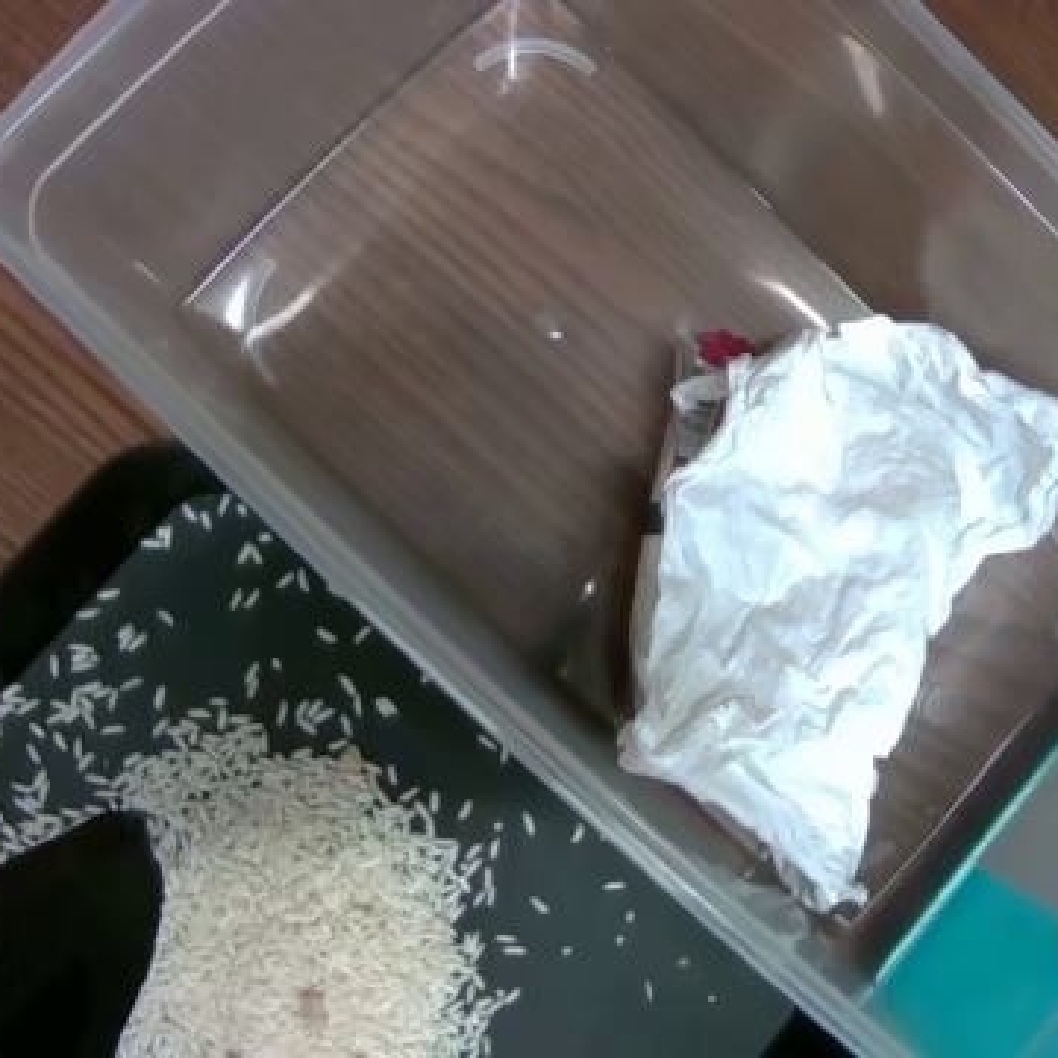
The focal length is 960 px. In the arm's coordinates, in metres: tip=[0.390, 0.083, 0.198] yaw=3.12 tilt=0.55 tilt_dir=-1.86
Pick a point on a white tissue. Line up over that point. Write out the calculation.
White tissue: pixel (891, 465)
Going straight down, the gripper lands at: (527, 722)
Offset right in the picture ~ 0.108 m
Offset up in the picture ~ 0.066 m
Picture right, in the arm's axes = (cos(yaw), sin(yaw)) = (cos(3.12), sin(3.12)) = (-1.000, 0.022)
Picture up, in the arm's axes = (-sin(yaw), cos(yaw)) = (-0.022, -1.000)
Move = offset right * picture right + offset up * picture up = 0.108 * (-1.000, 0.022) + 0.066 * (-0.022, -1.000) = (-0.109, -0.064) m
Target = tip + move = (0.390, 0.083) + (-0.109, -0.064) = (0.281, 0.019) m
Length of the move = sqrt((-0.109)**2 + (-0.064)**2) = 0.126 m
Lined up to begin with (within 0.02 m)? 0.126 >= 0.02, so no
